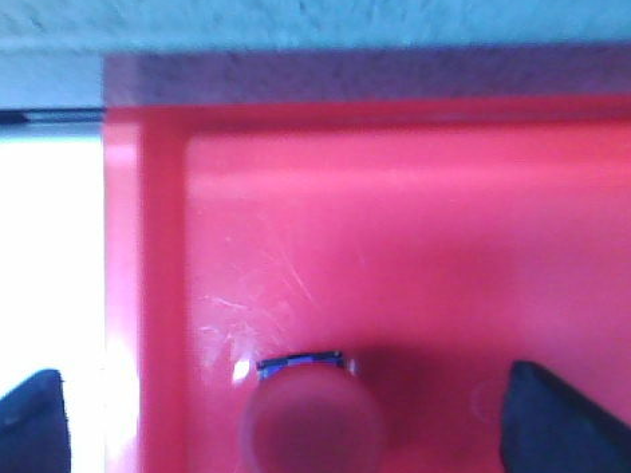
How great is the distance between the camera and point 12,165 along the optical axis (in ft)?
0.807

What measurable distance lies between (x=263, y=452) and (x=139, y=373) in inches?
2.47

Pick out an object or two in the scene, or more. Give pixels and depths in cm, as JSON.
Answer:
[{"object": "red-capped button", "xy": [312, 437], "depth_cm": 16.5}]

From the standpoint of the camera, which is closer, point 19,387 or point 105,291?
point 19,387

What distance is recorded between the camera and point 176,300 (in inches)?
9.20

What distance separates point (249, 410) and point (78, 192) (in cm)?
12.3

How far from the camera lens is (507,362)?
24.6cm

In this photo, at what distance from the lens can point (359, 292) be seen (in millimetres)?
247

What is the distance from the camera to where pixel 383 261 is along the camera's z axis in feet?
0.815

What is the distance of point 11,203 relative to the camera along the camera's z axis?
24.4 centimetres

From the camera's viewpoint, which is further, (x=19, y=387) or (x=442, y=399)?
(x=442, y=399)

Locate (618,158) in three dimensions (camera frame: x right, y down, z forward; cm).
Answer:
(11.4, -2.9, 25.7)

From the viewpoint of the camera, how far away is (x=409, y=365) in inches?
9.62

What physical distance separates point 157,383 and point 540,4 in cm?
15.8

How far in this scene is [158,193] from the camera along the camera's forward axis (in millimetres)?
226

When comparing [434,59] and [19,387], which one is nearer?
[19,387]

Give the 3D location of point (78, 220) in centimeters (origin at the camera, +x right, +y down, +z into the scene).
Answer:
(-8.9, -0.6, 24.5)

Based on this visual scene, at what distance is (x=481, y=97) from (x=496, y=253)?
6.6 cm
